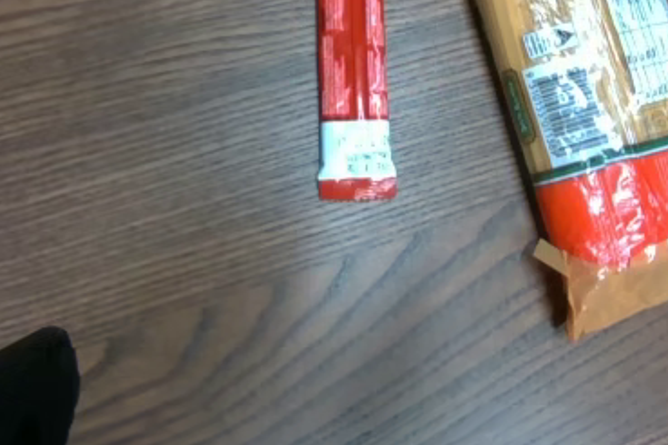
measured fingertip distance to the long pasta pack located at x=636, y=203: 19cm
